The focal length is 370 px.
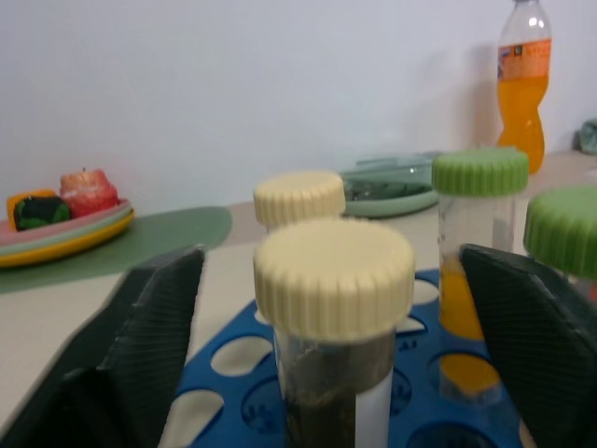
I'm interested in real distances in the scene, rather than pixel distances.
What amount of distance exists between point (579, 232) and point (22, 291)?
456mm

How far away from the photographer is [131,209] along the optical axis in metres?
0.515

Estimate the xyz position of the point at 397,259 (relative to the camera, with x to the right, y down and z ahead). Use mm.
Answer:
(19, 7, 69)

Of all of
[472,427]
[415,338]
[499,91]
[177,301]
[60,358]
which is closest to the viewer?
[60,358]

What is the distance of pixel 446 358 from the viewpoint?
5.71 inches

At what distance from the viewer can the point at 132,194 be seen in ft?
1.846

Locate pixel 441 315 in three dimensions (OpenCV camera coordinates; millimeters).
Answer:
(62, 39, 158)

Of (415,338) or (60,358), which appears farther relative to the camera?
(415,338)

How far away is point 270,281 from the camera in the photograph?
0.070 meters

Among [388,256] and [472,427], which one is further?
[472,427]

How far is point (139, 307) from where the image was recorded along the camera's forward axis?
6.5 centimetres

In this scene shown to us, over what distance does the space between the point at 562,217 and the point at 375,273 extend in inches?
1.82

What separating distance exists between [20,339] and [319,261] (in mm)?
313

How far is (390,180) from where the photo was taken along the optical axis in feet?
1.446

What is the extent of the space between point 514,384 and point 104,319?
0.082 meters

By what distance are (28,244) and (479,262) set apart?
461 millimetres

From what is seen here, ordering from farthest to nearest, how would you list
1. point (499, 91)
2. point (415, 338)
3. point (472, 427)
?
point (499, 91) > point (415, 338) > point (472, 427)

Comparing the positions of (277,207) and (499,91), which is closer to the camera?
(277,207)

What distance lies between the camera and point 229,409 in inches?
5.26

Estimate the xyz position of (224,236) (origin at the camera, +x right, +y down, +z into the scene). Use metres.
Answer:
(-0.087, 0.014, 0.446)

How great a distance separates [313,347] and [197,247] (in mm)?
42

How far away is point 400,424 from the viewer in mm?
118

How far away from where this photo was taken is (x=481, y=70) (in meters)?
0.563
